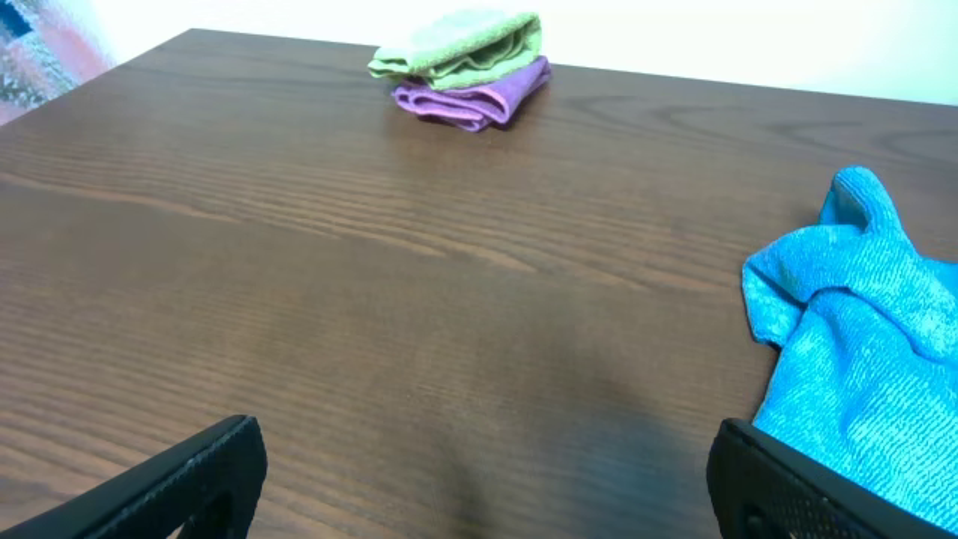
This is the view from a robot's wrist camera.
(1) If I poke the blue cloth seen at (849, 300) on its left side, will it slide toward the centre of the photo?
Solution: No
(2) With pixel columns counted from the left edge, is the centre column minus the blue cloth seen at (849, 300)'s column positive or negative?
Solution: Negative
